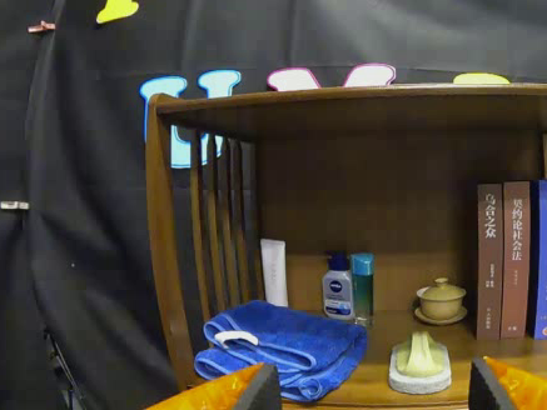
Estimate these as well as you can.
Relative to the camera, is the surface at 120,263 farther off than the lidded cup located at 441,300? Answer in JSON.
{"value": true}
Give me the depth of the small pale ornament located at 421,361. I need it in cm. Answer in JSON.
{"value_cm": 42.3}
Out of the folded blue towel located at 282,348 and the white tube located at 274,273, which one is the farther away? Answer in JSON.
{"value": "white tube"}
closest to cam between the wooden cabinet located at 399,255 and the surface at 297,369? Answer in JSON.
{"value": "surface at 297,369"}
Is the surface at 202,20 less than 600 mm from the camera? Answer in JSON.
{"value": false}
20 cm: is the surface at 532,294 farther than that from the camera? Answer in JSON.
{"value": true}
